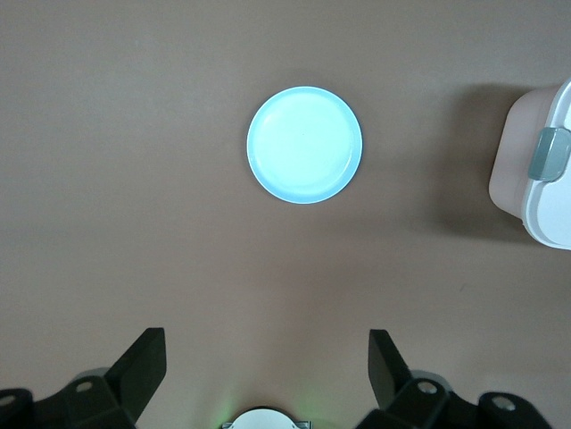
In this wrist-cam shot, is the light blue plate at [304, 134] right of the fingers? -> Yes.
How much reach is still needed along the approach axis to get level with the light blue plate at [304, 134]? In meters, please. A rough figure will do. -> 0.41
